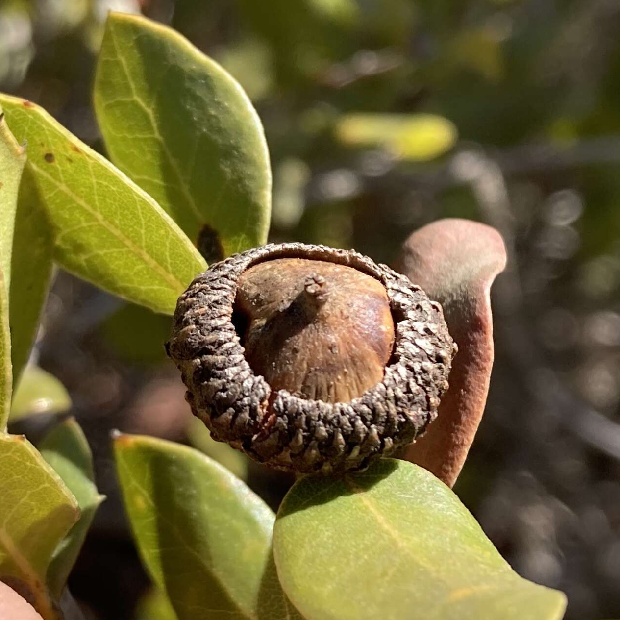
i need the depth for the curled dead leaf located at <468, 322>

86 mm.

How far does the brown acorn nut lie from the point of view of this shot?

82 mm.

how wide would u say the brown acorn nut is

17 mm.

